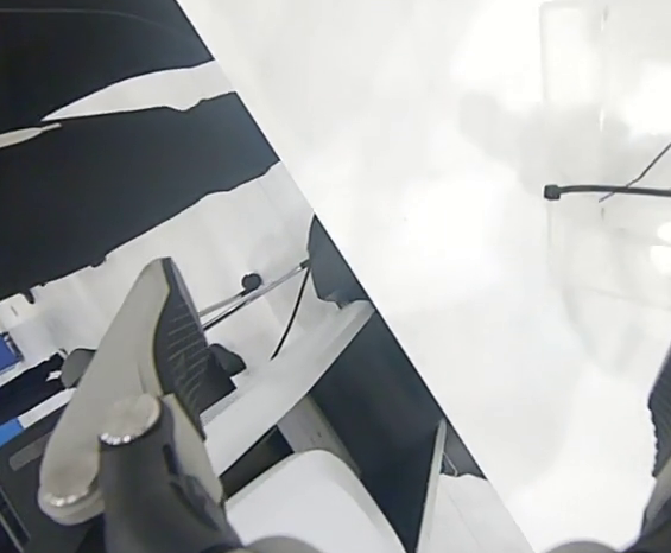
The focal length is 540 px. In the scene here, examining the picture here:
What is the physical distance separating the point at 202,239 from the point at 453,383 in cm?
169.7

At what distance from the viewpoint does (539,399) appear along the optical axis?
0.259m

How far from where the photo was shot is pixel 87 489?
0.088m

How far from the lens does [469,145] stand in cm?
21.9

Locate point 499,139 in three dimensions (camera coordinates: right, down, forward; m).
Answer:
(0.069, -0.057, 0.207)

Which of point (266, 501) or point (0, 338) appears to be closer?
point (266, 501)

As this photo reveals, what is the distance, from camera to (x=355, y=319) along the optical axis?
0.703m

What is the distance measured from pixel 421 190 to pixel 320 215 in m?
0.079

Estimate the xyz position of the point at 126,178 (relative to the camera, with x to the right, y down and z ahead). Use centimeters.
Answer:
(-24.6, -12.6, 70.1)

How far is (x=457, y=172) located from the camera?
0.231 m

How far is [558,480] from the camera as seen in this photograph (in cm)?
27.6

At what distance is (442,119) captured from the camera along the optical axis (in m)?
0.222

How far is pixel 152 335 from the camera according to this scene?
0.345 ft

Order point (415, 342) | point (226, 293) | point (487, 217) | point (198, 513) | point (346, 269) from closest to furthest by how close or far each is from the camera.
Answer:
1. point (198, 513)
2. point (487, 217)
3. point (415, 342)
4. point (346, 269)
5. point (226, 293)

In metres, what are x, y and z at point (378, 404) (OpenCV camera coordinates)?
(0.066, 0.165, 0.722)

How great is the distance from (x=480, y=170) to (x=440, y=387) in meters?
0.143

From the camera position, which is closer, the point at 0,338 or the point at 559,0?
the point at 559,0

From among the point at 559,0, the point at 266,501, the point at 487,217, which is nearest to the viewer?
the point at 559,0

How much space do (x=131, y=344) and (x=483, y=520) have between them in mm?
1739

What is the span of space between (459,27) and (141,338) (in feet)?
0.541

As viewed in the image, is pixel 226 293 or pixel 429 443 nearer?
pixel 429 443

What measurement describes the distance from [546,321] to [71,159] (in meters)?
0.596

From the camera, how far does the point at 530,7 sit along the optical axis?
17.2 cm
